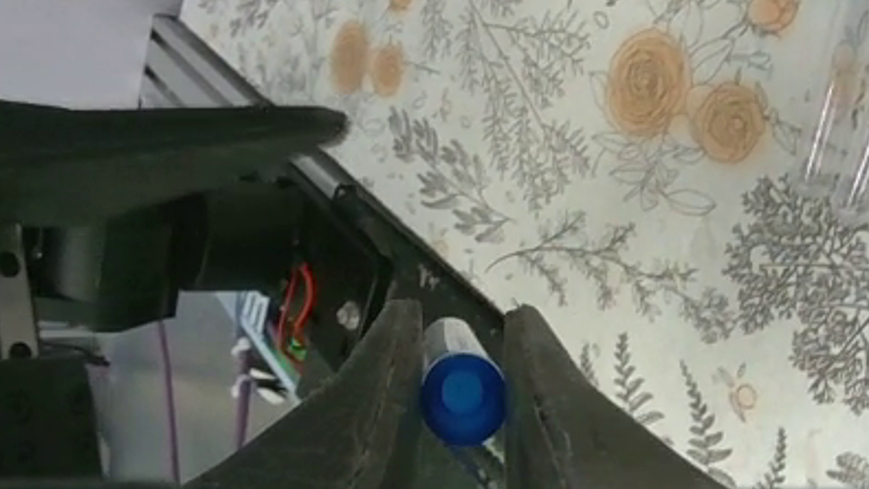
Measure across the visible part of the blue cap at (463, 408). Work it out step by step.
True size ≈ 1.2 cm
Opposite edges: (463, 353), (463, 446)
Apparent size = 446 - 353 = 93 px
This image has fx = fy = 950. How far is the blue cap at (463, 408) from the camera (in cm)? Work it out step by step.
Distance from the camera = focal length × true size / apparent size = 950 × 1.2 / 93 = 12.3 cm
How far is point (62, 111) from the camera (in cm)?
16.0
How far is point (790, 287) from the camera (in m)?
0.297
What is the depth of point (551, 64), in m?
0.390
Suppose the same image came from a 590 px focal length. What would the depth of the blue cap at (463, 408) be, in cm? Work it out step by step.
Distance from the camera = focal length × true size / apparent size = 590 × 1.2 / 93 = 7.6 cm
